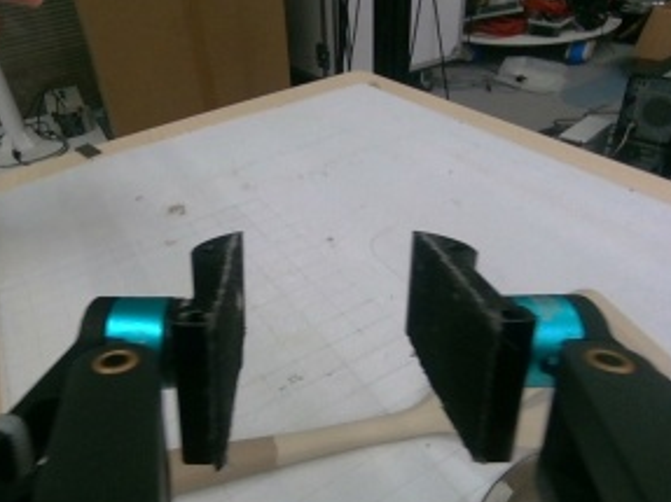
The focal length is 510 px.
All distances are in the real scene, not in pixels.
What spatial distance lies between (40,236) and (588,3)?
10.320 ft

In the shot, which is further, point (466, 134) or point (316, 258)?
point (466, 134)

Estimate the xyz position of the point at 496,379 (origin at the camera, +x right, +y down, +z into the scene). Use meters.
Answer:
(0.023, 0.019, 0.076)

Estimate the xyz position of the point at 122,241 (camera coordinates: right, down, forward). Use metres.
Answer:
(-0.187, -0.008, 0.429)

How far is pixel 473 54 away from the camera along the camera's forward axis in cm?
280.6

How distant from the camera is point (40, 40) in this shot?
7.104 feet

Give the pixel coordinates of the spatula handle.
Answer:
(342, 440)

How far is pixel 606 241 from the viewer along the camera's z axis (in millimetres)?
402

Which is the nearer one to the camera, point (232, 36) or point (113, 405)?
point (113, 405)

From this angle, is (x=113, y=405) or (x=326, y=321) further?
(x=326, y=321)

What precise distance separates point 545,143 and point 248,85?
1.728m

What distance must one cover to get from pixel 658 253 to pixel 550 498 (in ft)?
1.232

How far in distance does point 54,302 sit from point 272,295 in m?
0.169

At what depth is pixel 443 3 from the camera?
2.345 metres

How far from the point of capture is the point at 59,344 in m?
0.330

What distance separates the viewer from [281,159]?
21.39 inches

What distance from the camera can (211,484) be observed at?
0.247 meters

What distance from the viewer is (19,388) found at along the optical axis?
0.301 metres
